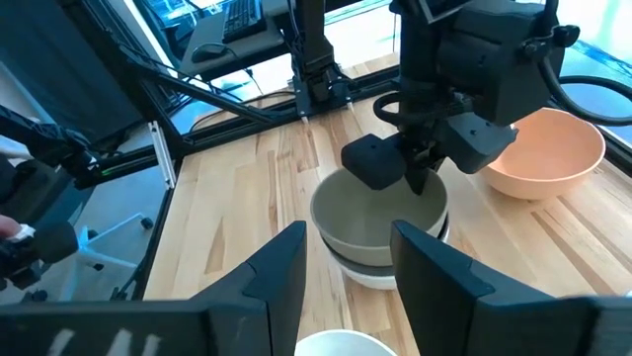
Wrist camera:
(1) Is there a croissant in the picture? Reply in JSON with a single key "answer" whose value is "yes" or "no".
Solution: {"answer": "no"}
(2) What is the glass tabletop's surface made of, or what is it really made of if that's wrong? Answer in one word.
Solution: Wood
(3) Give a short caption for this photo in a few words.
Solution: Robot gripper stacking bowls on a table
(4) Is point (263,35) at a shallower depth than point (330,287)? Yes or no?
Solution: No.
